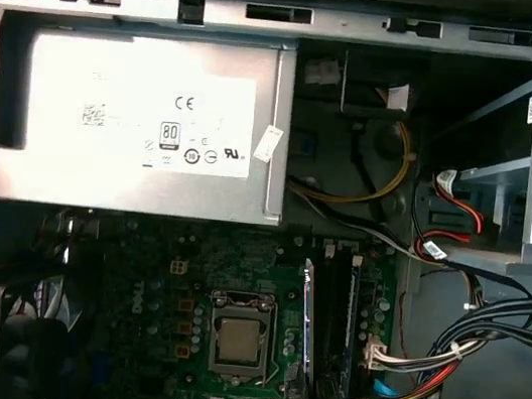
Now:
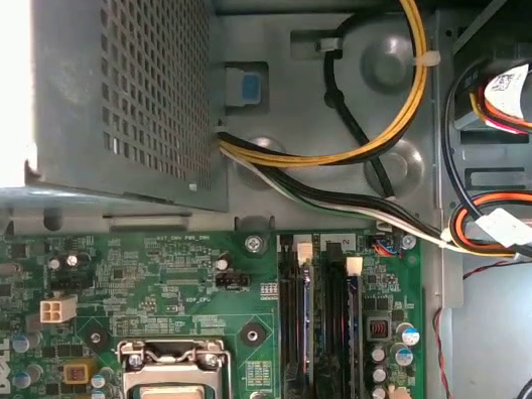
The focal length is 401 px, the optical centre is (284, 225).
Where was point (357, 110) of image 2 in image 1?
[369, 167]
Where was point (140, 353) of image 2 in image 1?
[224, 298]
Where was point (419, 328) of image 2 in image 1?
[390, 302]
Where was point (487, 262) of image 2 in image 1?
[434, 268]
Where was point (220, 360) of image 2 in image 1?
[270, 307]
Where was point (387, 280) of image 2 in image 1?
[375, 271]
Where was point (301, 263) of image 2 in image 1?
[327, 256]
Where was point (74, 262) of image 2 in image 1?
[193, 239]
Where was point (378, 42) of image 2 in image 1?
[387, 126]
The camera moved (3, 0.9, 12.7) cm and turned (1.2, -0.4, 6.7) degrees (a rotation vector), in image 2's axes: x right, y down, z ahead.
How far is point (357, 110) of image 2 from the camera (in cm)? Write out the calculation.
Match in image 1: (369, 167)
Lens distortion: small
Corrected for the turn = (369, 167) rotated by (-1.2, 0.4, -6.7) degrees = (365, 166)
Parallax in y = 166 − 110 = 56 px
Pixels from centre = 166 − 225 = -59 px
Depth = (focal length × move down − pixels from centre × move ahead) ÷ parallax = (401 × 0.9 − (-59) × 12.7) ÷ 56 = (360.9 − (-749.3)) ÷ 56 = 1110.2 ÷ 56 = 19.8 cm
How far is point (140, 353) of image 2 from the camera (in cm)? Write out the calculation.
Match in image 1: (224, 298)
Lens distortion: small
Corrected for the turn = (224, 298) rotated by (-1.2, 0.4, -6.7) degrees = (236, 313)
Parallax in x = 236 − 140 = 96 px
Pixels from centre = 236 − 284 = -48 px
Depth = (focal length × move right − pixels from centre × move ahead) ÷ parallax = (401 × 3 − (-48) × 12.7) ÷ 96 = (1203 − (-609.6)) ÷ 96 = 1812.6 ÷ 96 = 18.9 cm
